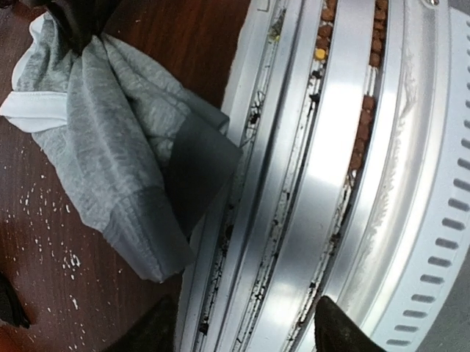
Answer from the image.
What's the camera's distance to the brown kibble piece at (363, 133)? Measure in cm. I'd say 12 centimeters.
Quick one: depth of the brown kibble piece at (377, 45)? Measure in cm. 11 centimeters, roughly.
